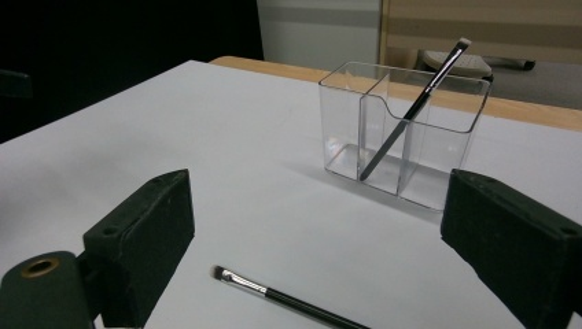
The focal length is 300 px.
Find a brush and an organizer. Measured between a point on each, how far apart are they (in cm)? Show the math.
Brush: at (223, 274), depth ≈ 23.9 cm
Organizer: at (368, 92), depth ≈ 25.5 cm
Difference across the image ≈ 19.3 cm
Depth difference = 25.5 − 23.9 = 1.6 cm
Total distance = √(difference across the image² + depth difference²) = √(19.3² + 1.6²) = 19.4 cm
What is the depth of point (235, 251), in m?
0.26
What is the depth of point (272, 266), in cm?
24.1
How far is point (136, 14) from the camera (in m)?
1.29
